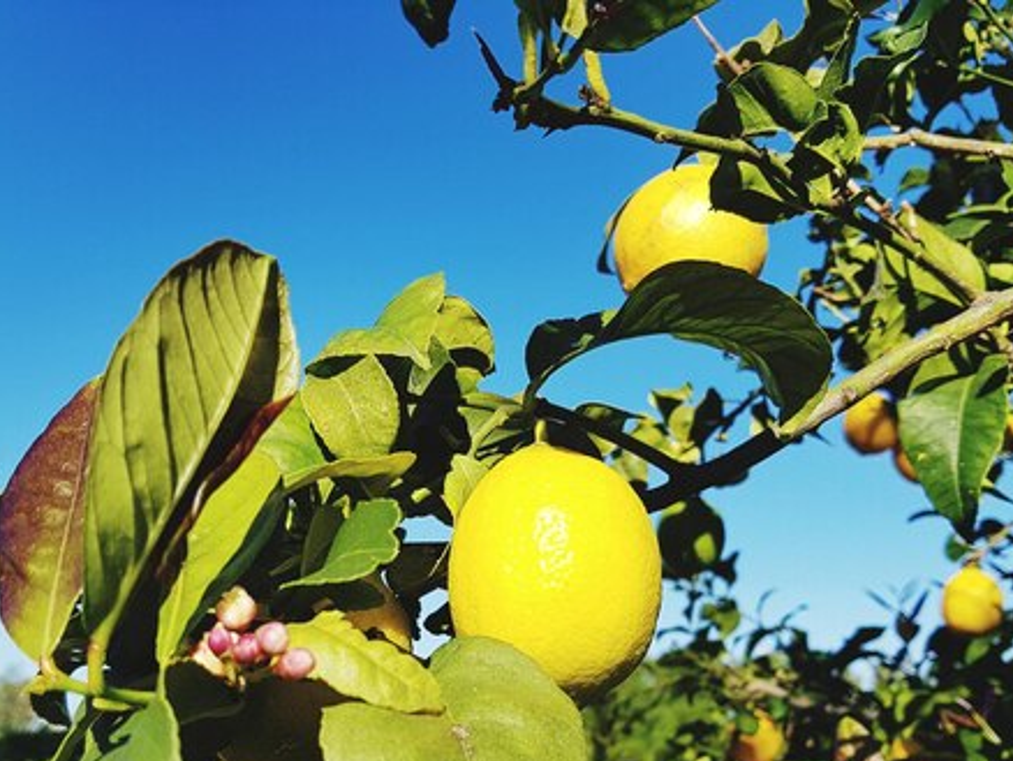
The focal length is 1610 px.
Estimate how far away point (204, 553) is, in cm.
44.9
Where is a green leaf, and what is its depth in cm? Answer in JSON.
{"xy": [176, 408], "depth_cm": 43.3}
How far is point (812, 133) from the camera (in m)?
0.689
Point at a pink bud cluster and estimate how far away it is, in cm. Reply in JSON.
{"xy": [250, 641], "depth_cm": 44.7}
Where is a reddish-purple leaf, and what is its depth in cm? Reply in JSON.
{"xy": [45, 530], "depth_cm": 48.6}
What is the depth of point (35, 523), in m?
0.487
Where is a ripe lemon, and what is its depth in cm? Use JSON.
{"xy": [558, 567], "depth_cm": 53.3}
